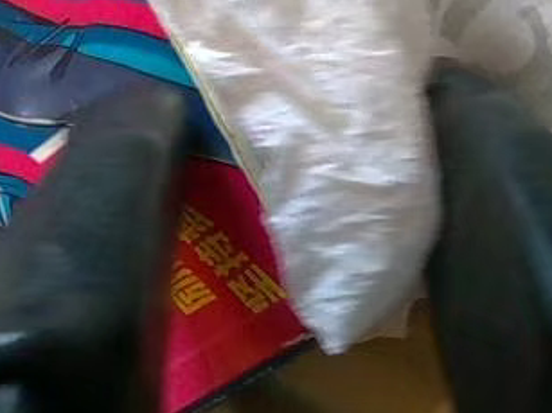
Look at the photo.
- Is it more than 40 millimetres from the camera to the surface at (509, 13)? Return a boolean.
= True
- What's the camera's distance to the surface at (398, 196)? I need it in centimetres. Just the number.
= 7.8
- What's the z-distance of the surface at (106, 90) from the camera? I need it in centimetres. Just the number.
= 10.9
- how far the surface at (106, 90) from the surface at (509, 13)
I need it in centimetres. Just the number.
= 5.9
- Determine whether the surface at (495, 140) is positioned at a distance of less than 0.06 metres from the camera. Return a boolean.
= False
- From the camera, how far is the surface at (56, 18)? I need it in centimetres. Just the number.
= 11.3
